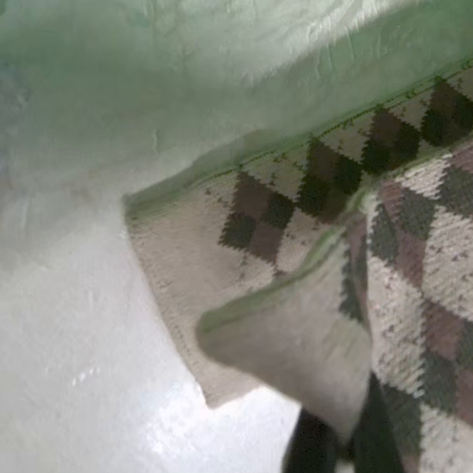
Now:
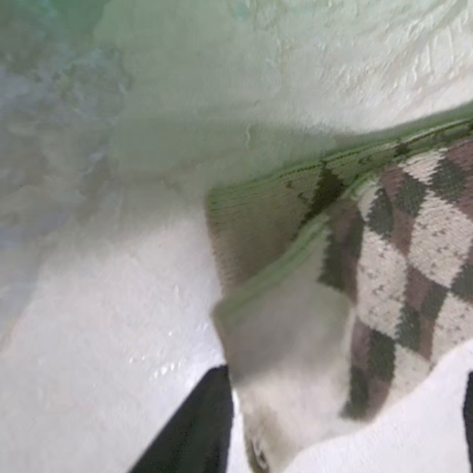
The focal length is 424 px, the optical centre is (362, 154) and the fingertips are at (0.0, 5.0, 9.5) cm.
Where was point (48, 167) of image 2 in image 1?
out of view
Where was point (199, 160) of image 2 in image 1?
[105, 165]
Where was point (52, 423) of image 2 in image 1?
out of view
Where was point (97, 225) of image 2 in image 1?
[1, 235]
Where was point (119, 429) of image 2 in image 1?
[38, 441]
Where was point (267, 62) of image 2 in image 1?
[170, 68]
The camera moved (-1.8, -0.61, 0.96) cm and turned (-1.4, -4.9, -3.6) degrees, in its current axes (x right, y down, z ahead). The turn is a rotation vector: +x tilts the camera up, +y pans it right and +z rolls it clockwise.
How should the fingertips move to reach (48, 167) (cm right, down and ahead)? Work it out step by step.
In image 1: out of view, so can't triangulate
Depth ≈ 11.1 cm
Right of the camera = (x − centre x) × depth ÷ focal length = (48 − 362) × 11.1 ÷ 424 = -8.2 cm
Down from the camera = (y − centre y) × depth ÷ focal length = (167 − 154) × 11.1 ÷ 424 = 0.3 cm
From the fingertips = (right, down, depth) − fingertips = (-8.2, 0.3, 11.1) − (0.0, 5.0, 9.5) = (-8.2, -4.7, 1.6) cm
Between the fingers? no
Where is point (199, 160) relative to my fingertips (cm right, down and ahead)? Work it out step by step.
In image 1: (105, 165)
Lens distortion: small
Without the rotation = (105, 165) rotated by (1.4, 4.9, 3.6) degrees = (152, 140)
Shift in x = 152 − 199 = -47 px
Pixels from centre = 152 − 362 = -210 px
Depth = (focal length × move right − pixels from centre × move ahead) ÷ shift = (424 × (-1.8) − (-210) × 0.96) ÷ (-47) = (-763.2 − (-201.6)) ÷ (-47) = -561.6 ÷ (-47) = 11.9 cm
Right of the camera = (x − centre x) × depth ÷ focal length = (199 − 362) × 11.9 ÷ 424 = -4.6 cm
Down from the camera = (y − centre y) × depth ÷ focal length = (160 − 154) × 11.9 ÷ 424 = 0.2 cm
From the fingertips = (right, down, depth) − fingertips = (-4.6, 0.2, 11.9) − (0.0, 5.0, 9.5) = (-4.6, -4.8, 2.4) cm
Between the fingers? no
